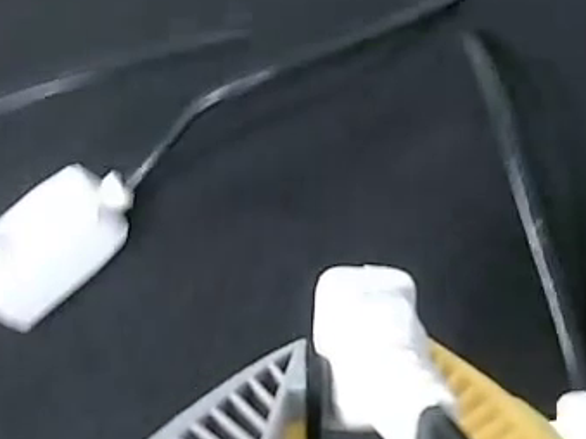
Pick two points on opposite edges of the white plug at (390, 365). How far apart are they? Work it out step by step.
Physical size ≈ 1.6 cm
Opposite edges: (332, 380), (431, 356)
Size in pixels = √((431 − 332)² + (380 − 356)²) = 102 px
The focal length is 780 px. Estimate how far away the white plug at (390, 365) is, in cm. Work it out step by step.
Depth = focal length × physical size / size in pixels = 780 × 1.6 / 102 = 12.2 cm
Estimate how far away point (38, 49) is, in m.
0.341
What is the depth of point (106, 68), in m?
0.314
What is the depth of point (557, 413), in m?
0.180
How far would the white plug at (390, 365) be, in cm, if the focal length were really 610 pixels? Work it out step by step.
Depth = focal length × physical size / size in pixels = 610 × 1.6 / 102 = 9.6 cm
